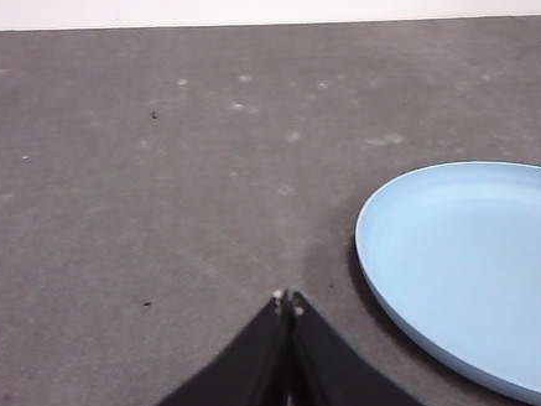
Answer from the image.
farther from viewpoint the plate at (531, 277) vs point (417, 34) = Point (417, 34).
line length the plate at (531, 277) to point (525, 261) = 14 mm.
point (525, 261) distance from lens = 328 mm.
